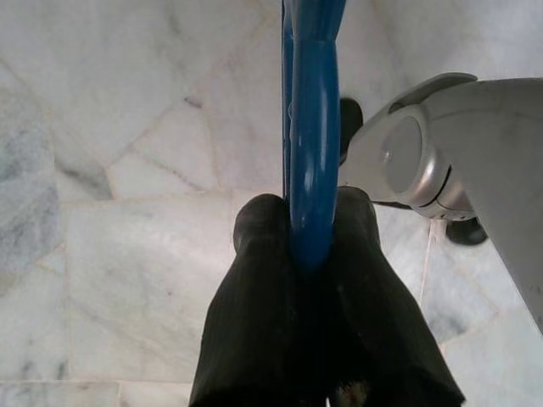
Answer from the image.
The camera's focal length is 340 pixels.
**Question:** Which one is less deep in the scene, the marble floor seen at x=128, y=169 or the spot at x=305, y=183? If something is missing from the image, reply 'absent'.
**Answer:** The spot at x=305, y=183

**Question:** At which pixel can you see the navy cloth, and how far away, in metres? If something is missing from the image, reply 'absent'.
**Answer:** absent

